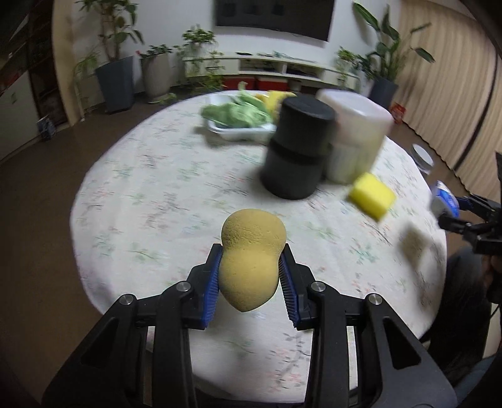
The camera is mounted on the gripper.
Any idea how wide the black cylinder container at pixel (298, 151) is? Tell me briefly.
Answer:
Maybe 6.7 centimetres.
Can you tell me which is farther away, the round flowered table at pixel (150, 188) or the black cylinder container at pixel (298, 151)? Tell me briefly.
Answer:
It would be the round flowered table.
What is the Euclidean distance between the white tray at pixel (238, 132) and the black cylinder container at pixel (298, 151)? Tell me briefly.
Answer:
Just about 12.5 centimetres.
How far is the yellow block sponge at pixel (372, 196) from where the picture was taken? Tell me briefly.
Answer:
I'd say 22.6 centimetres.
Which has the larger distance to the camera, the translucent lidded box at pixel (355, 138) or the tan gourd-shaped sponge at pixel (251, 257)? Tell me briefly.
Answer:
The translucent lidded box, I'd say.
